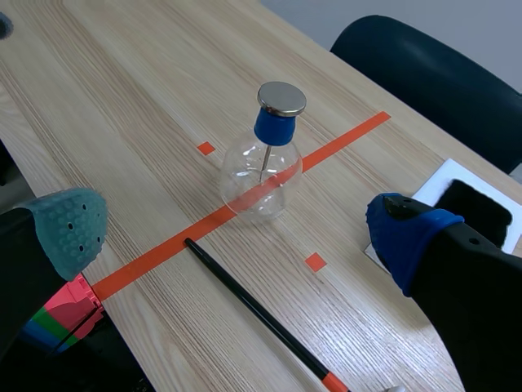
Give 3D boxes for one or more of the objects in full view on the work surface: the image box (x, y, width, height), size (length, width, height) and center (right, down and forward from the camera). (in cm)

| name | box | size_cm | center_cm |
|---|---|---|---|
| clear glass bottle | [220, 82, 86, 139] | [7.5, 7.3, 15.5] | [0.1, -3.2, 34.6] |

